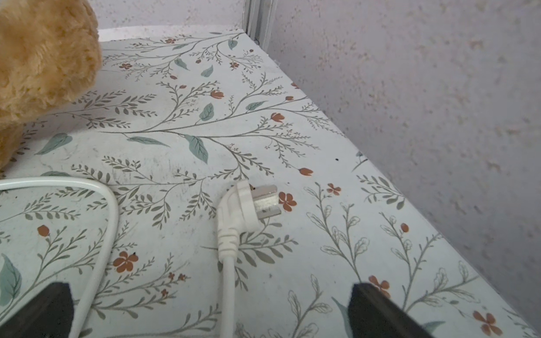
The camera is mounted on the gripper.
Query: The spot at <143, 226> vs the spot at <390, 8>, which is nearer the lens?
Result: spot at <143, 226>
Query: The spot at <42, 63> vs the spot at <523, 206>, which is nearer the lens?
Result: spot at <42, 63>
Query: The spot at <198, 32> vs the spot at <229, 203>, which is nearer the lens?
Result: spot at <229, 203>
